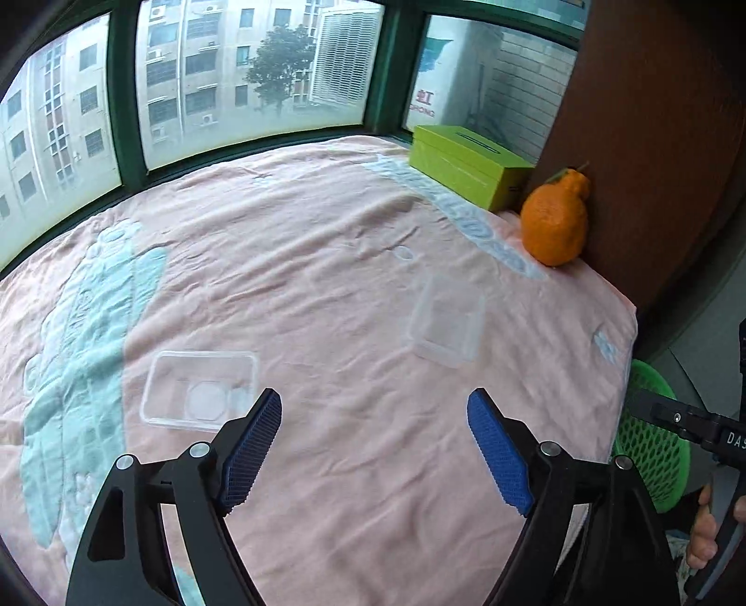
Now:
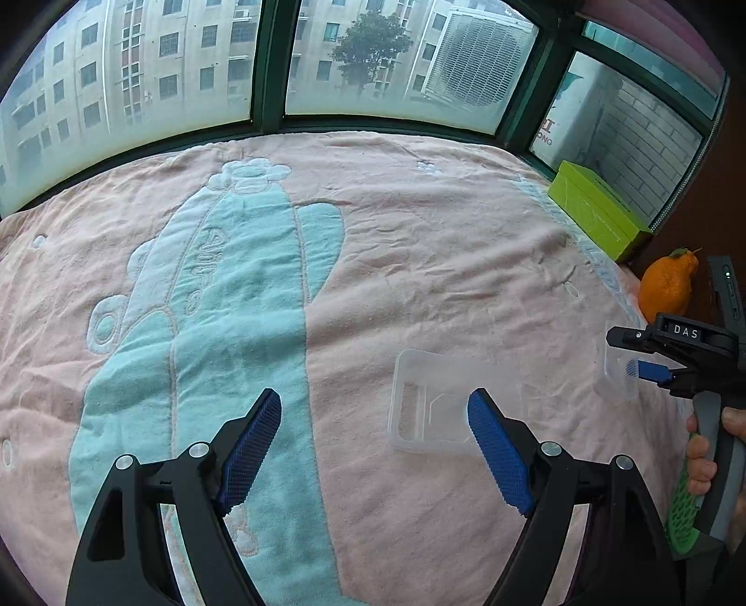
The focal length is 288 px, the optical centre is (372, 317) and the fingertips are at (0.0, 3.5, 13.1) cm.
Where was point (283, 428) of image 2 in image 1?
[109, 421]
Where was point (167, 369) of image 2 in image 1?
[58, 395]
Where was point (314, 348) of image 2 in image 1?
[129, 363]
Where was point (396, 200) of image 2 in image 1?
[211, 225]
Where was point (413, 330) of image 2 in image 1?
[191, 335]
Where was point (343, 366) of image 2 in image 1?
[140, 372]
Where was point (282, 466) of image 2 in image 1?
[107, 447]
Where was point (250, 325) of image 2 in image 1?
[94, 355]
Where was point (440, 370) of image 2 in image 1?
[199, 364]
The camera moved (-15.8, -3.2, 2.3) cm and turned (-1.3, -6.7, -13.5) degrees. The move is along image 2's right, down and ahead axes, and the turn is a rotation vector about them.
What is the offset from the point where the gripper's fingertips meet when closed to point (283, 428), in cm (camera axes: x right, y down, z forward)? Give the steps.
In image 1: (109, 421)
Lens distortion: too large to triangulate
Depth ≈ 14.8 cm
Right of the camera ≈ -5.0 cm
Down from the camera ≈ 6.3 cm
Offset = (right, down, depth) - fingertips = (-5.0, 6.3, 14.8) - (0.0, 3.5, 13.1) = (-5.0, 2.8, 1.7) cm
Between the fingers? no
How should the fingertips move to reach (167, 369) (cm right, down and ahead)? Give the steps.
In image 1: (58, 395)
Lens distortion: too large to triangulate
Depth ≈ 14.7 cm
Right of the camera ≈ -13.1 cm
Down from the camera ≈ 3.4 cm
Offset = (right, down, depth) - fingertips = (-13.1, 3.4, 14.7) - (0.0, 3.5, 13.1) = (-13.1, -0.1, 1.6) cm
Between the fingers? no
